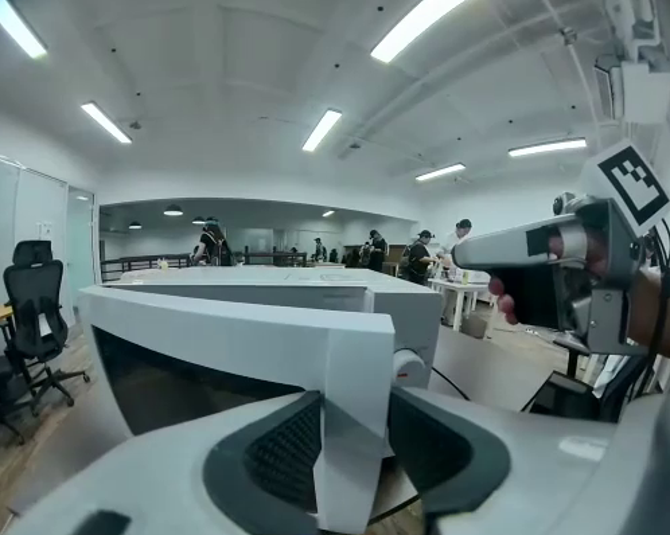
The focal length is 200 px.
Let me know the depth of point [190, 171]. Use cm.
358.3 cm from the camera.
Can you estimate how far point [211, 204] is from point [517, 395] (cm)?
I'd say 676.4 cm.
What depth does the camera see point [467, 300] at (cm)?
303.8 cm, roughly.
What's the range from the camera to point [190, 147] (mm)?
Somewhere near 3471 mm.
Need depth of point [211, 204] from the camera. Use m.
Point [211, 204] sits about 5.373 m away.
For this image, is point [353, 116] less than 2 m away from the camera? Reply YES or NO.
NO
